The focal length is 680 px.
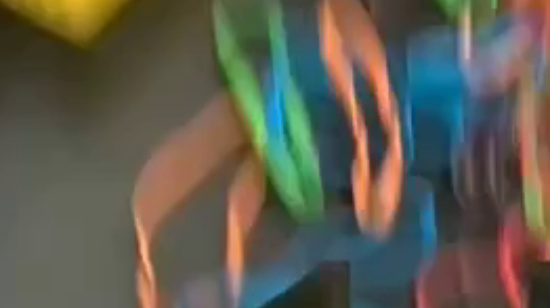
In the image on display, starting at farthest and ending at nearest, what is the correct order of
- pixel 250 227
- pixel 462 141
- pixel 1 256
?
pixel 462 141 > pixel 250 227 > pixel 1 256

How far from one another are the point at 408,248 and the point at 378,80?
0.222 ft

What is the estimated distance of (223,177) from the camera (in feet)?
0.742

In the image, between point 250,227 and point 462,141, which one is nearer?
point 250,227

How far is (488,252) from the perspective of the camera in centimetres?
23.4

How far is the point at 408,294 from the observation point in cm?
22.2

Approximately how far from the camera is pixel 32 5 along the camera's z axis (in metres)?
0.232

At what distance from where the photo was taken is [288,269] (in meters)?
0.217

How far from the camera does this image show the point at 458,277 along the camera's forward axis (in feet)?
0.748

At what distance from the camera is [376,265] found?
0.224m

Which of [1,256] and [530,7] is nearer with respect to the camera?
[1,256]

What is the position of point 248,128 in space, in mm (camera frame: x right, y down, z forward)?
(-8, -8, 233)

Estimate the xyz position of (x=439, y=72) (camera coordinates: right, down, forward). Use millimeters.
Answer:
(66, -33, 268)

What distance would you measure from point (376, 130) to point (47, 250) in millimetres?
117

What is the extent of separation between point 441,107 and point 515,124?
0.031 meters

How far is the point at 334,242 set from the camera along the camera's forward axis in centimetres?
22.5

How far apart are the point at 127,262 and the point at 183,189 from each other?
0.030m

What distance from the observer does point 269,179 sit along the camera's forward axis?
0.753 ft

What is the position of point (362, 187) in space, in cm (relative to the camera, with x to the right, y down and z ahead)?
(3.1, 1.2, 23.5)

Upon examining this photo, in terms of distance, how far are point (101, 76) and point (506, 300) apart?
0.515 ft

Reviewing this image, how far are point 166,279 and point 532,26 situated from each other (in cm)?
19.5

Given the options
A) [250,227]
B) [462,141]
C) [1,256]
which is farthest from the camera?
[462,141]
